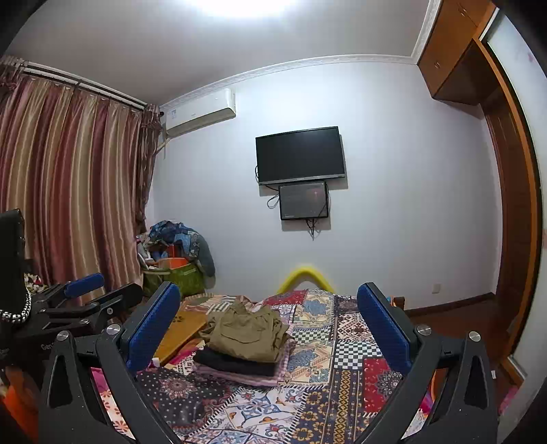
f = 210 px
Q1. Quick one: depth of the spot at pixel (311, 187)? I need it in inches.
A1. about 64.7 in

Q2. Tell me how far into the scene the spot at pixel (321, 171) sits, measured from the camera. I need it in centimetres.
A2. about 161.2 cm

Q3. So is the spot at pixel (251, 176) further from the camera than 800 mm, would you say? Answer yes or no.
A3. yes

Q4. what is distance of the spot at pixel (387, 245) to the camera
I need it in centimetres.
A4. about 156.1 cm

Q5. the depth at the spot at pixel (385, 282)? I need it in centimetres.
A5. about 158.3 cm

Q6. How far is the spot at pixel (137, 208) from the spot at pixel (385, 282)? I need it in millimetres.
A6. about 2533 mm

